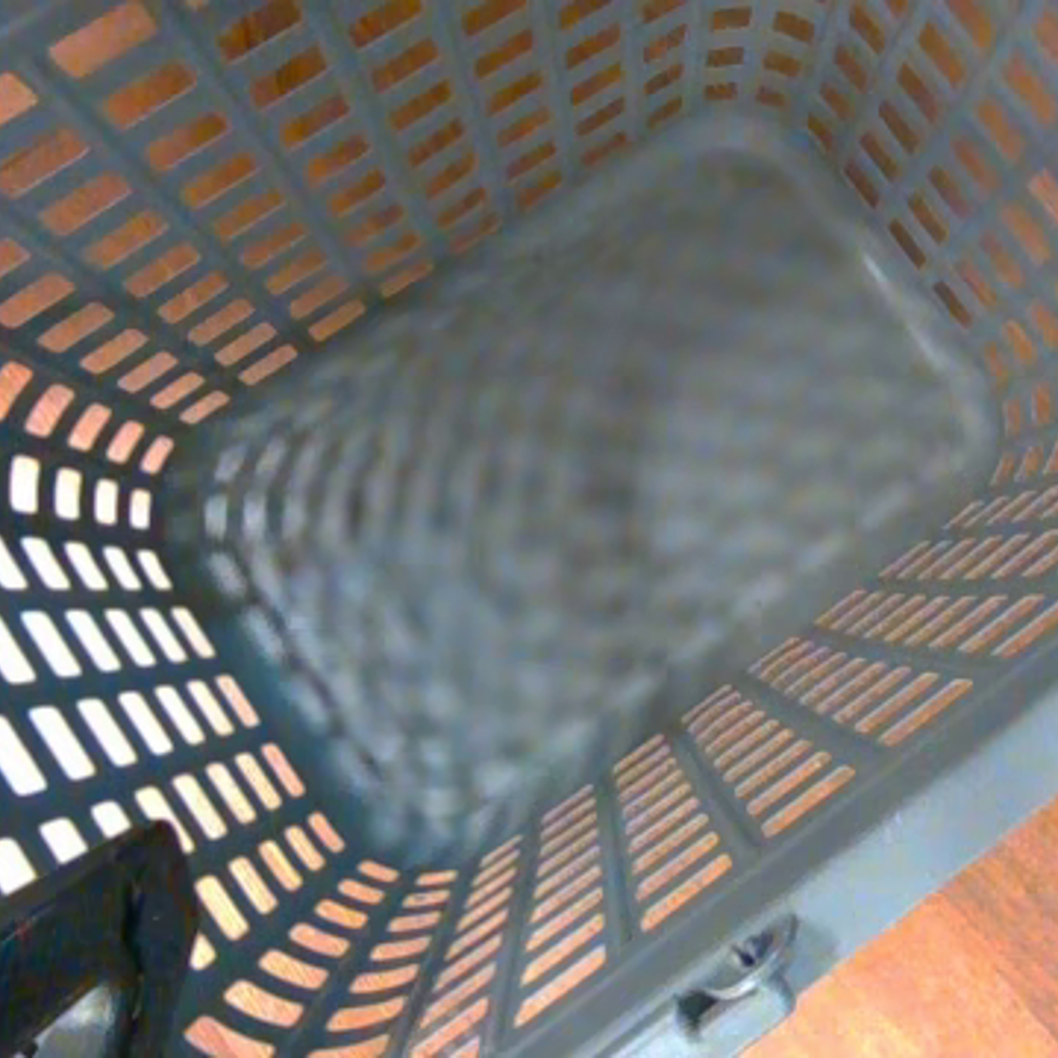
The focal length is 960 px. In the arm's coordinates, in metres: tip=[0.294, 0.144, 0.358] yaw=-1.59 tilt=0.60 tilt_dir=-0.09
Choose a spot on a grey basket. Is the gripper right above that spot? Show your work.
Grey basket: pixel (891, 354)
Spot straight below the gripper: (628, 711)
Offset right in the picture ≈ 0.125 m
Offset up in the picture ≈ 0.173 m
Picture right, in the arm's axes = (cos(yaw), sin(yaw)) = (cos(-1.59), sin(-1.59)) = (-0.019, -1.000)
Picture up, in the arm's axes = (-sin(yaw), cos(yaw)) = (1.000, -0.019)
Move = offset right × picture right + offset up × picture up = 0.125 × (-0.019, -1.000) + 0.173 × (1.000, -0.019) = (0.171, -0.128) m
Goal = tip + move = (0.294, 0.144) + (0.171, -0.128) = (0.465, 0.016) m
Distance to move = √(0.171² + (-0.128)²) = 0.214 m
Lined up (within 0.02 m)? 0.214 ≥ 0.02, so no
